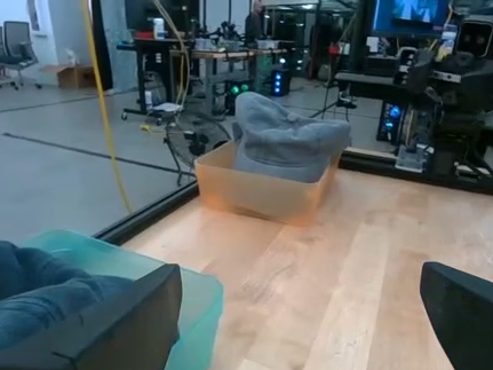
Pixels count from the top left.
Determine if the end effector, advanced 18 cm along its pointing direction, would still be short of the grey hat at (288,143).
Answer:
yes
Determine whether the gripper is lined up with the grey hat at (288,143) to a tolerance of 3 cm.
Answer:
no
